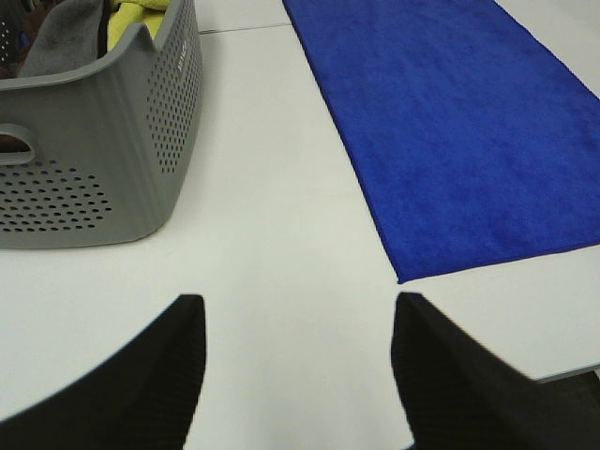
What's the distance from my viewpoint to the towel located at (459, 123)? (Unit: centimetres)
=> ~55.1 cm.
What's the distance from my viewpoint to the surface at (247, 52)? (Unit: centimetres)
=> ~65.9 cm.
What's the distance from my viewpoint to the surface at (427, 329)? (Unit: centimetres)
=> ~9.6 cm.
